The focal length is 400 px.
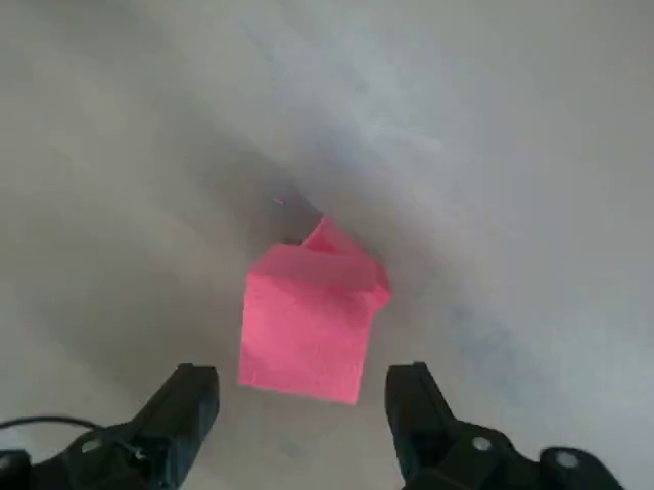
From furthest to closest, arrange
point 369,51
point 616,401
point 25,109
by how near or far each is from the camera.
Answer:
point 616,401 → point 25,109 → point 369,51

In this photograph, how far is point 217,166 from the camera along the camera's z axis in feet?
0.96

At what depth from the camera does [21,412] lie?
1.156ft

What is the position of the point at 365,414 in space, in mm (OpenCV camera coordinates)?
(30, 141, 335)

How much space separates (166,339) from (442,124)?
275 millimetres

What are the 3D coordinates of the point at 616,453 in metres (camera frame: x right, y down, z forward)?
(0.242, 0.173, 0.331)

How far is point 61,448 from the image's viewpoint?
14.15 inches

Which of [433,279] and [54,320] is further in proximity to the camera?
[54,320]

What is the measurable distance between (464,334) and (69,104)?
0.34 m

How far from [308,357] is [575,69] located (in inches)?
10.15

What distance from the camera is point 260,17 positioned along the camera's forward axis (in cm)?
26.7

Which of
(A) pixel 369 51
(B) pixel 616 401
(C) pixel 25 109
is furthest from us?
(B) pixel 616 401

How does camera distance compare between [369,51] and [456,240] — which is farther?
[456,240]

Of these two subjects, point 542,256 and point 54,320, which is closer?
point 542,256

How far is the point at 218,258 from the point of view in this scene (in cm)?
30.9

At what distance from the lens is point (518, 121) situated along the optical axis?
0.27 meters

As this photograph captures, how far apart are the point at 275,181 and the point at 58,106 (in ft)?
0.55

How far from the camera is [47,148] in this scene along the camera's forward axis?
0.29m

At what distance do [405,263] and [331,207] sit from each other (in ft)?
0.23

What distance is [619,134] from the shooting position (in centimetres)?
27.2

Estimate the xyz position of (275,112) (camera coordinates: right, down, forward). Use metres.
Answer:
(-0.039, -0.097, 0.281)

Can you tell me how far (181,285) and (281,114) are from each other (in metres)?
0.15

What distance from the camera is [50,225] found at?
12.18 inches
